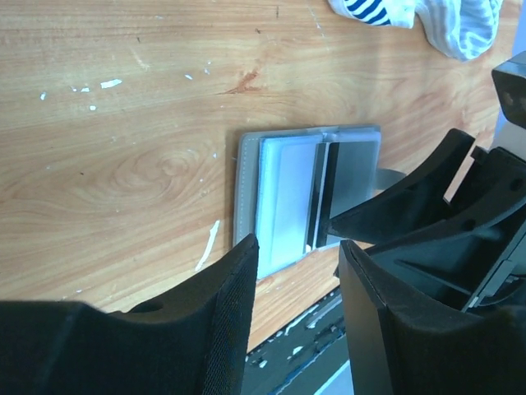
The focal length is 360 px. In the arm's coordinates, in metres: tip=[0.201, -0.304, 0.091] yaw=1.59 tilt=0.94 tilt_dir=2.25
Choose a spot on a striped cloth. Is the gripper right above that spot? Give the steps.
Striped cloth: at (460, 20)
Going straight down, the gripper lands at: (192, 196)
Offset right in the picture ~ 0.260 m
Offset up in the picture ~ 0.113 m
Picture right, in the arm's axes = (cos(yaw), sin(yaw)) = (cos(1.59), sin(1.59)) = (-0.019, 1.000)
Picture up, in the arm's axes = (-sin(yaw), cos(yaw)) = (-1.000, -0.019)
Move = offset right * picture right + offset up * picture up = 0.260 * (-0.019, 1.000) + 0.113 * (-1.000, -0.019) = (-0.118, 0.258) m
Goal = tip + move = (0.201, -0.304) + (-0.118, 0.258) = (0.083, -0.046) m
Distance to move = sqrt((-0.118)**2 + 0.258**2) = 0.284 m
Lined up (within 0.02 m)? 0.284 >= 0.02, so no
